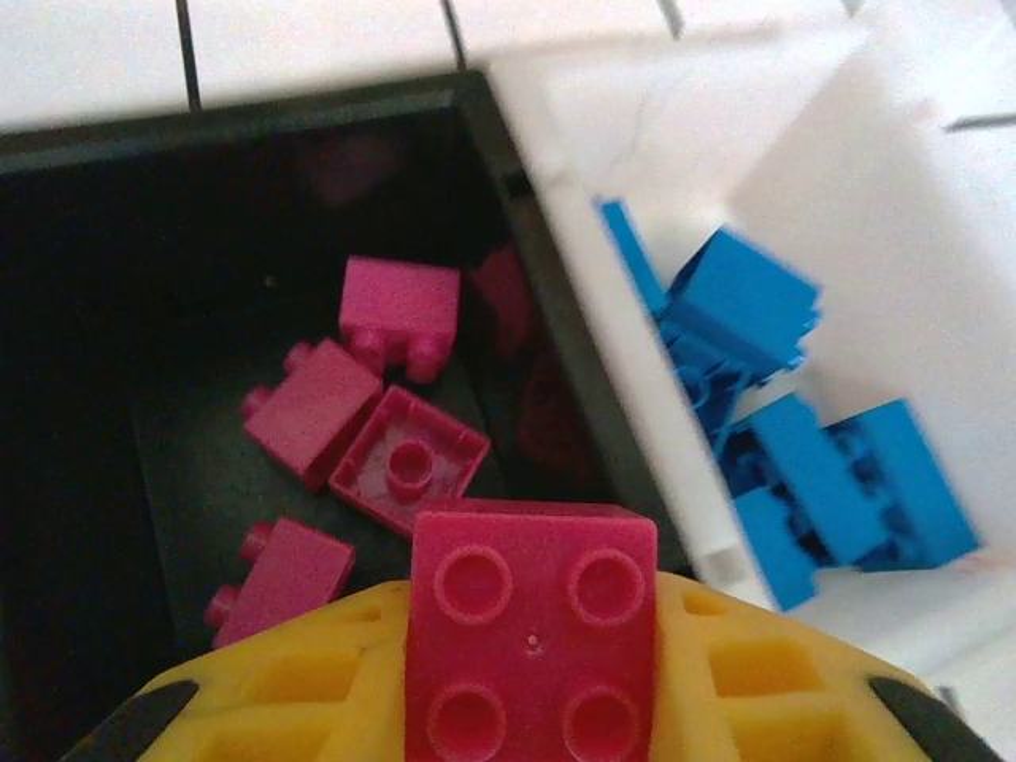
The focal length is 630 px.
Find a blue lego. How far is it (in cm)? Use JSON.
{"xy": [788, 570], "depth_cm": 16.7}
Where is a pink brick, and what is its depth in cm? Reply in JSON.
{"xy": [531, 643], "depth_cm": 6.7}
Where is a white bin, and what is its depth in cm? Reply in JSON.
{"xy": [778, 135], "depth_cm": 20.2}
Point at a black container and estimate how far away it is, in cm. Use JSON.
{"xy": [175, 246], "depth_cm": 14.9}
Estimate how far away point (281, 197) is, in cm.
14.8
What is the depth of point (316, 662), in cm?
6.9
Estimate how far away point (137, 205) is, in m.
0.134
